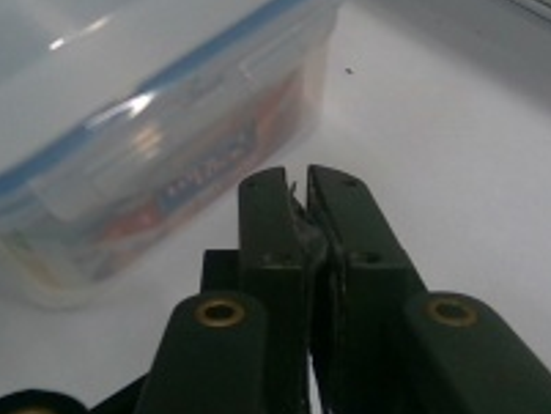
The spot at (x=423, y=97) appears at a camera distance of 21.0 centimetres.
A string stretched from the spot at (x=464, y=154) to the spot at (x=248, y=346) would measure 15.0 centimetres.
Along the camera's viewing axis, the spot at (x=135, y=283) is 17.6 centimetres out.
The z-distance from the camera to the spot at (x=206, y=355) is 6.4 centimetres.
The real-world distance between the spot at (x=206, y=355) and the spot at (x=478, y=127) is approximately 16.3 centimetres.
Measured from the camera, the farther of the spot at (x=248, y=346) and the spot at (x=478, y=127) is the spot at (x=478, y=127).
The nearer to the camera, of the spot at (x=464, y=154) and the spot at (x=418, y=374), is the spot at (x=418, y=374).
